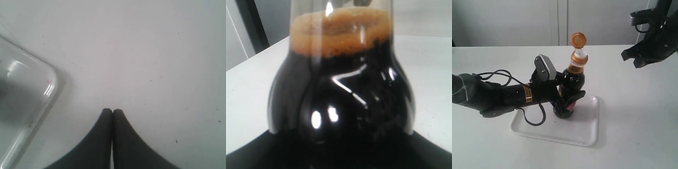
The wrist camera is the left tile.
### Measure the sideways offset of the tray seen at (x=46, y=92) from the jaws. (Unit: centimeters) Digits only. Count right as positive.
-10.5

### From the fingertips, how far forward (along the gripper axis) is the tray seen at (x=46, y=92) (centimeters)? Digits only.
15.7

